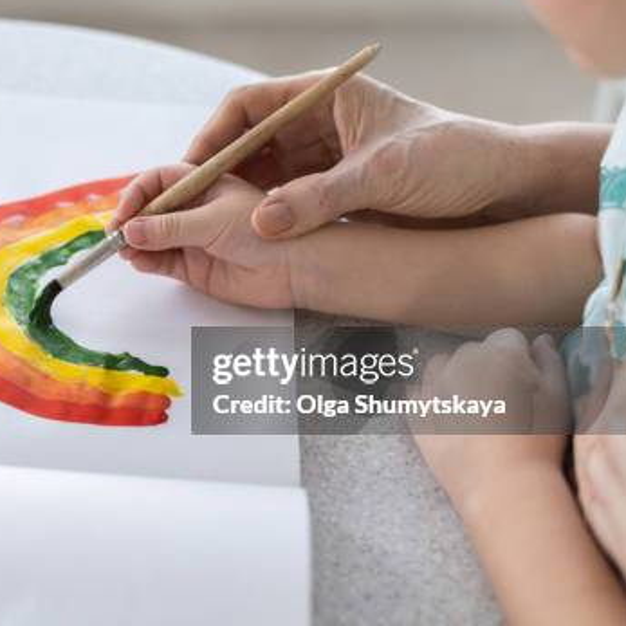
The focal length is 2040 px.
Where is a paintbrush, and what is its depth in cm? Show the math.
Pixel: (210, 170)
Edge pixels: (36, 303), (379, 47)
Span in pixels = sqrt((379 - 36)**2 + (303 - 47)**2) = 428 px
Real span ~ 17.6 cm
Distance from the camera = focal length * real span / span in pixels = 2040 * 17.6 / 428 = 83.9 cm
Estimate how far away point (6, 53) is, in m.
0.99
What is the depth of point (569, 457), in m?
0.78
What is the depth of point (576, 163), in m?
0.87
